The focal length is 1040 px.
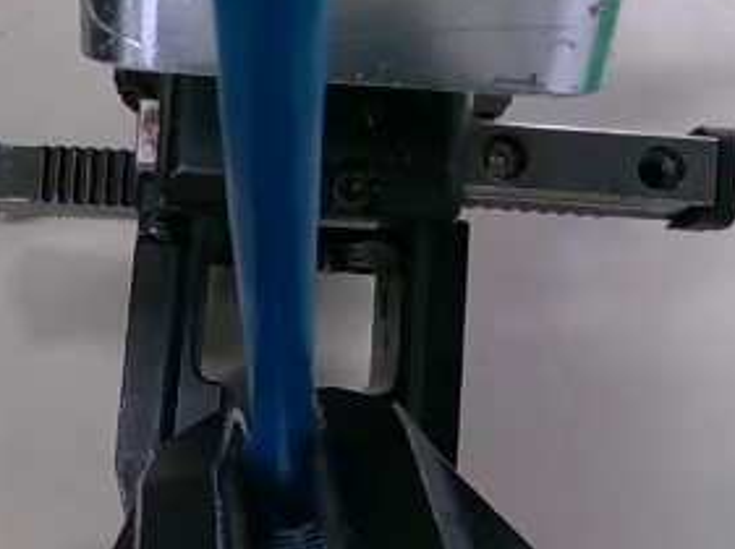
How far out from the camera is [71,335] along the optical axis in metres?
0.18

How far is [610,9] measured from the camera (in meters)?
0.10

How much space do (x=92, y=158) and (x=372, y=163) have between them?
4.5 centimetres

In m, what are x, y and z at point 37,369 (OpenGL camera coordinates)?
(-0.058, -0.017, -0.176)

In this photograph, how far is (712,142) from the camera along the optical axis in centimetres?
16.5

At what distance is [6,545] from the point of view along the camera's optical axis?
164 millimetres

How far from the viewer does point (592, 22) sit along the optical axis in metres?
0.10

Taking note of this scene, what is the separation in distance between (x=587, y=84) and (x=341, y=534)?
0.05m

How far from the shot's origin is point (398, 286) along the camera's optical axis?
14.3 centimetres

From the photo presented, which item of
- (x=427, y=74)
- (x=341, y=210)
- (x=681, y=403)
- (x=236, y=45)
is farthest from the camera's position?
(x=681, y=403)

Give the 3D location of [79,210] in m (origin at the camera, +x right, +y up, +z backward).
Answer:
(-0.043, 0.010, -0.152)

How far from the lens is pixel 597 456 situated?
17.2 cm

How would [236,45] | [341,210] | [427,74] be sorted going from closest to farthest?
[236,45] < [427,74] < [341,210]

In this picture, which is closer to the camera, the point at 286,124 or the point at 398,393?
the point at 286,124

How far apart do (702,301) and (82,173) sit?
0.11 m

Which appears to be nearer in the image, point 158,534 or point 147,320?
point 158,534

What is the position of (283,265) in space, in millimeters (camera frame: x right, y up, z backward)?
(-6, 1, -68)

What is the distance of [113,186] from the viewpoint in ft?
0.49

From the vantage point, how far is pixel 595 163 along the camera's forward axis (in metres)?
0.16

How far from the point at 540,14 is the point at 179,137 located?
0.168ft

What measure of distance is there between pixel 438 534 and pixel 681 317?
0.409 ft

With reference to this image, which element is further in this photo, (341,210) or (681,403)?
(681,403)
